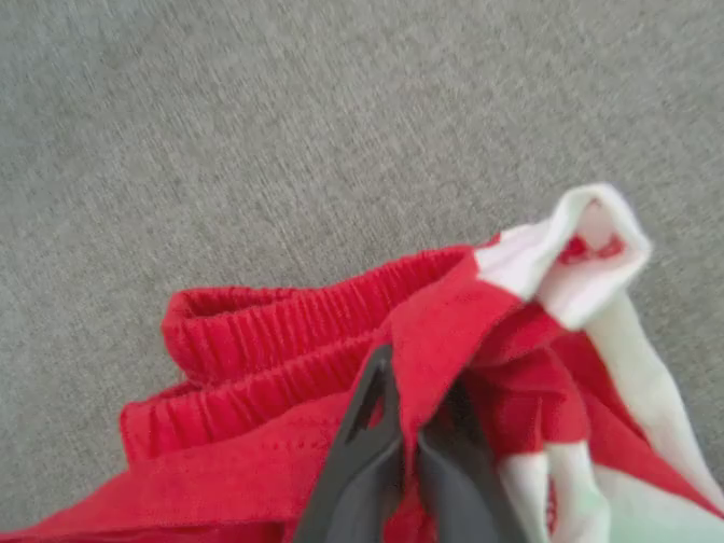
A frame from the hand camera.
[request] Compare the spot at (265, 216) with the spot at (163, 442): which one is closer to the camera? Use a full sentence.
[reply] Of the spot at (163, 442) and the spot at (265, 216), the one nearer the lens is the spot at (163, 442).
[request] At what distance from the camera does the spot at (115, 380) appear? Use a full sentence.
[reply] Measured from the camera, the spot at (115, 380) is 17.0cm away.
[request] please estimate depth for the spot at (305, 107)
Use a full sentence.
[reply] The distance from the camera to the spot at (305, 107) is 15.8cm.
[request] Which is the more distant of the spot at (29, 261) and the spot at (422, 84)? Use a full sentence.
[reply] Depth comparison of the spot at (29, 261) and the spot at (422, 84): the farther is the spot at (29, 261).
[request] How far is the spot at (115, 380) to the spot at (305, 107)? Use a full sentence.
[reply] The Euclidean distance from the spot at (115, 380) to the spot at (305, 107) measures 10.2cm.
